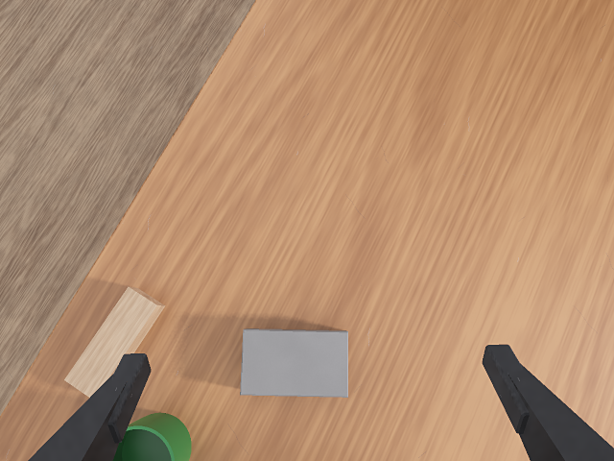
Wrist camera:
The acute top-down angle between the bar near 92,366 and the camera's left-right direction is 59°.
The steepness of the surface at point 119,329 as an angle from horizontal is 0°.
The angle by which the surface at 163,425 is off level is 89°.
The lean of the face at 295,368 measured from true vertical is 90°.
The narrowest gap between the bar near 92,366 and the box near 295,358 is 0.064 m.
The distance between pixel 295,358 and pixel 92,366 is 0.140 m.
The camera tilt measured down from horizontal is 79°.
